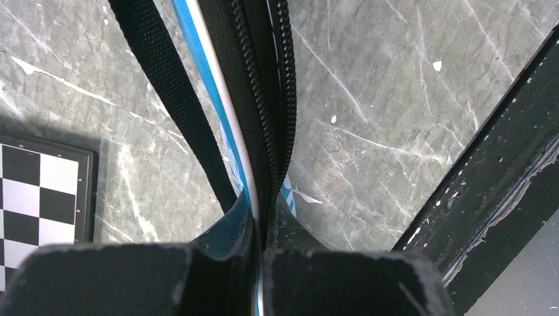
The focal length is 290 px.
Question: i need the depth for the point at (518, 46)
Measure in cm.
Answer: The camera is 25.7 centimetres from the point at (518, 46).

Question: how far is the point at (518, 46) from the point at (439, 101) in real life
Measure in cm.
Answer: Just about 8.1 centimetres.

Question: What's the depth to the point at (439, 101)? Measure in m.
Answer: Looks like 0.273 metres.

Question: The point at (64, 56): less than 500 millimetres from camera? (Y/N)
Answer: Y.

